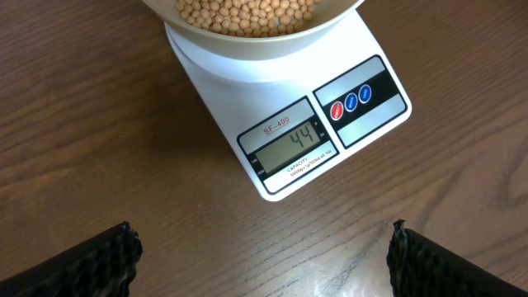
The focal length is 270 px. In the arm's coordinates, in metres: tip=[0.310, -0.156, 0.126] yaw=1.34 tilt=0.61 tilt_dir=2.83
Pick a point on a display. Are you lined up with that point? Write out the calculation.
Display: at (294, 144)
Where the gripper would land, going straight down: (255, 212)
Gap right in the image ≈ 0.029 m
Gap up in the image ≈ 0.055 m
Image right, in the arm's axes = (cos(yaw), sin(yaw)) = (cos(1.34), sin(1.34)) = (0.229, 0.973)
Image up, in the arm's axes = (-sin(yaw), cos(yaw)) = (-0.973, 0.229)
Move = gap right × image right + gap up × image up = 0.029 × (0.229, 0.973) + 0.055 × (-0.973, 0.229) = (-0.047, 0.041) m
Target = tip + move = (0.310, -0.156) + (-0.047, 0.041) = (0.263, -0.115) m
Distance to move = √((-0.047)² + 0.041²) = 0.062 m
Lined up (within 0.02 m)? 0.062 ≥ 0.02, so no
